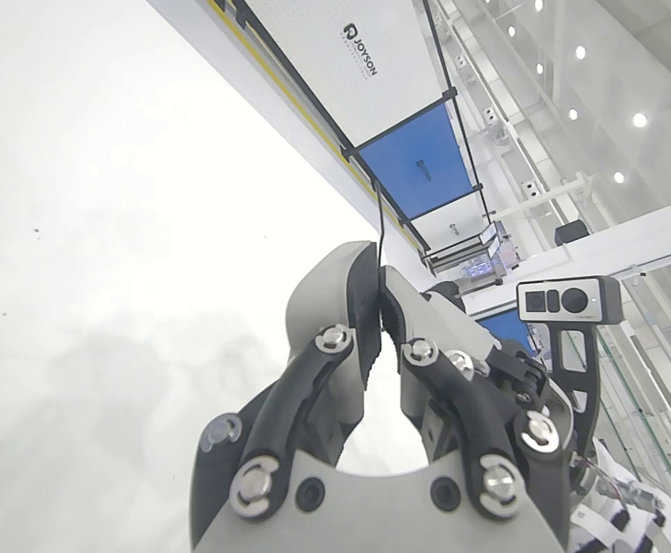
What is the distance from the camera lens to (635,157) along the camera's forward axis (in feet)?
10.67

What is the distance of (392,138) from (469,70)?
3.39m

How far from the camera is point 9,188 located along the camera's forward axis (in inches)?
7.69

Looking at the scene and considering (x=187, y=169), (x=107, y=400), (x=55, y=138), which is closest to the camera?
(x=107, y=400)

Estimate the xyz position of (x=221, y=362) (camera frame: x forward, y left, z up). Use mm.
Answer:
(269, 88, -68)

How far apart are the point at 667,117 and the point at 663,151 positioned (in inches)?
13.74

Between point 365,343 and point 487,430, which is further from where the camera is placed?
point 365,343

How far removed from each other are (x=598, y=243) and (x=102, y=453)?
12.756ft

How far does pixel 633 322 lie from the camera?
3.79 metres

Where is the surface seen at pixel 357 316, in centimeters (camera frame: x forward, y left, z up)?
(10.9, -0.8, -1.4)

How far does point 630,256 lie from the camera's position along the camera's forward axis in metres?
2.63

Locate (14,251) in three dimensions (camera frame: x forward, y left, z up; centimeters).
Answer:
(18.8, 16.6, 1.4)

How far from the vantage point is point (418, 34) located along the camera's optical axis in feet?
6.28

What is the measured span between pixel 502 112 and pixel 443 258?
294.5 cm

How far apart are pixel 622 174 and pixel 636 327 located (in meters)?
2.05

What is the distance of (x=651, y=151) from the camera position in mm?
3029

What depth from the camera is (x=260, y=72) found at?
1.96m

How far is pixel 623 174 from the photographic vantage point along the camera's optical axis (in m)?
3.48

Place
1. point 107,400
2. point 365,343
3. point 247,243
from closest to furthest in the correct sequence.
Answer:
point 365,343 < point 107,400 < point 247,243

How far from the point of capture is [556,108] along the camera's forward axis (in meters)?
4.16

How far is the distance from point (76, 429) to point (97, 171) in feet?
0.54

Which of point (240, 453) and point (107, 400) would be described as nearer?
point (240, 453)

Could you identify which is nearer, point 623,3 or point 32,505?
point 32,505
